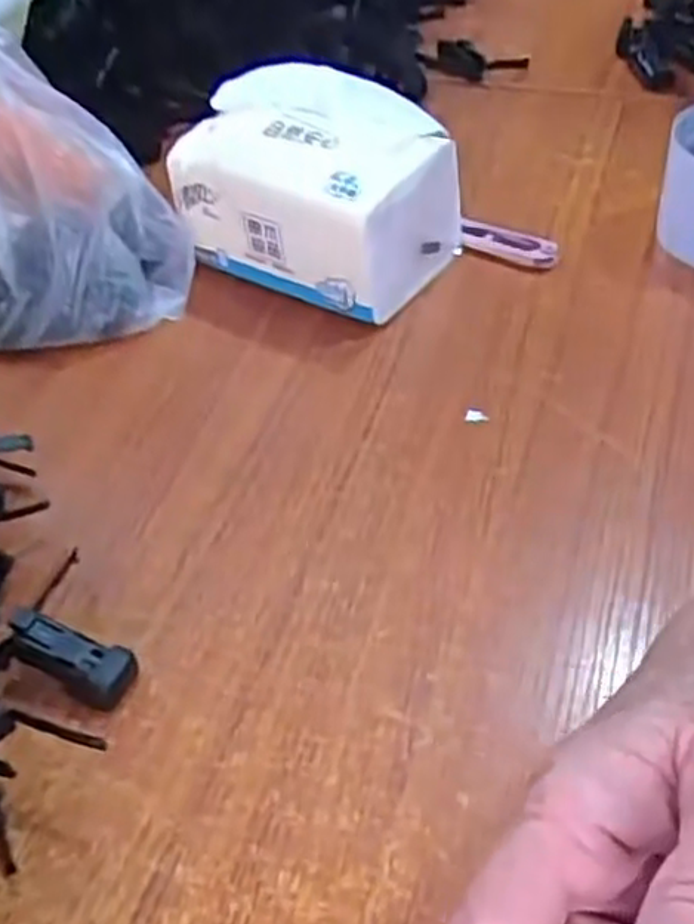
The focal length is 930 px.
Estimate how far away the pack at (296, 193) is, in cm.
50.7
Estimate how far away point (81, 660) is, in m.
0.339
